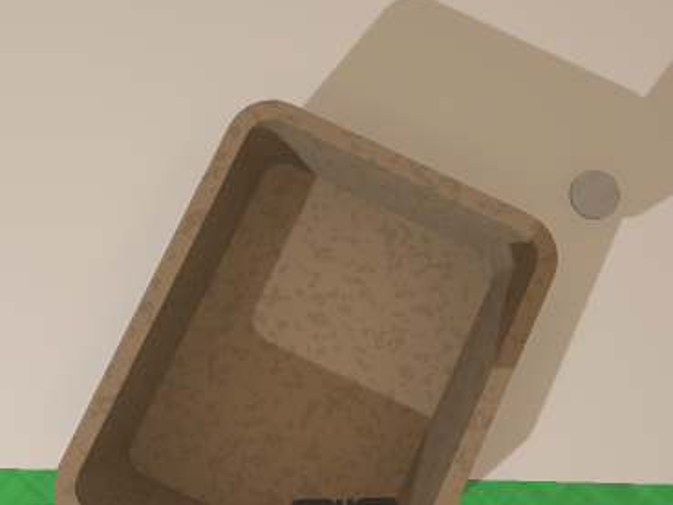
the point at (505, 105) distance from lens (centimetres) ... 28.4
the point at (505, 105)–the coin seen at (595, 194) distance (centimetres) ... 4.8
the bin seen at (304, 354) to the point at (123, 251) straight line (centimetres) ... 7.7
